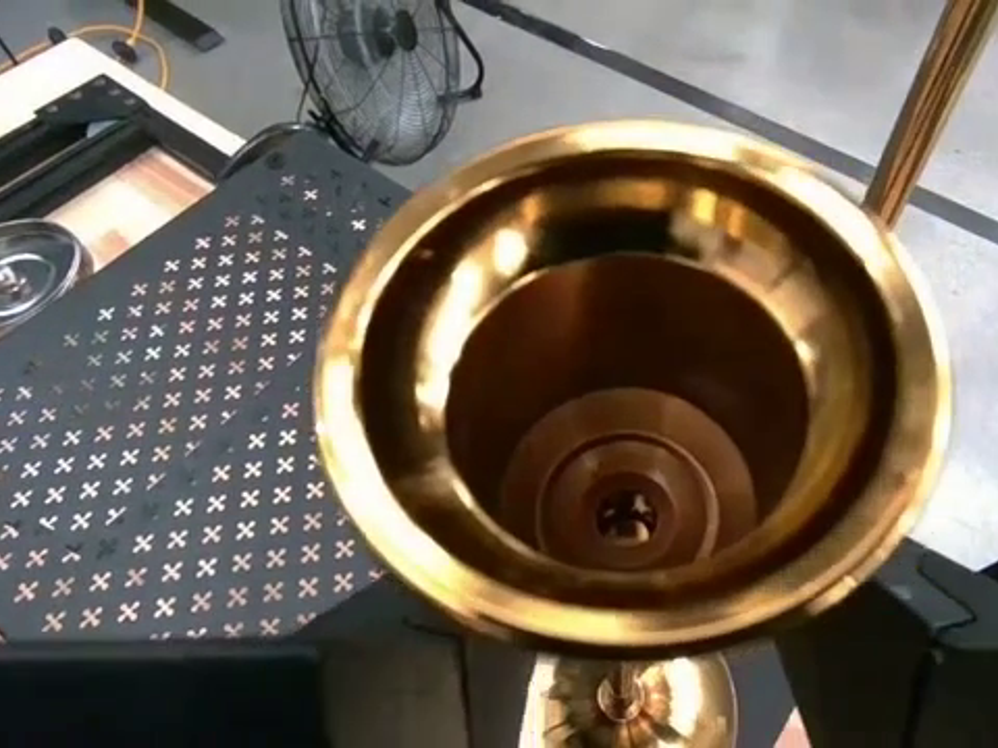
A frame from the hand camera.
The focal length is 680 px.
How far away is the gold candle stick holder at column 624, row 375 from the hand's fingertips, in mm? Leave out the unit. 26
